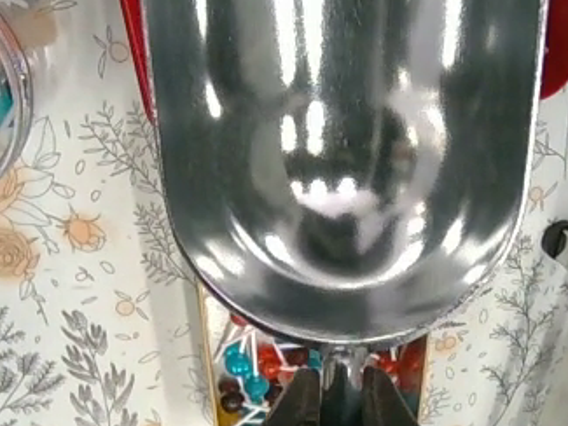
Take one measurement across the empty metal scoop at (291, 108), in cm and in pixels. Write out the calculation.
True size ≈ 5.7 cm
Endpoints: (156, 108), (533, 108)
Size in pixels = 533 − 156 = 377 px
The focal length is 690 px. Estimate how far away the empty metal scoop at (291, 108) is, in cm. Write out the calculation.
Distance = focal length × true size ÷ size in pixels = 690 × 5.7 ÷ 377 = 10.4 cm
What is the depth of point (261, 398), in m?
0.40
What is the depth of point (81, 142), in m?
0.32
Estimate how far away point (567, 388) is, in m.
0.39
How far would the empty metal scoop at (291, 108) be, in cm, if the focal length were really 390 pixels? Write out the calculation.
Distance = focal length × true size ÷ size in pixels = 390 × 5.7 ÷ 377 = 5.9 cm
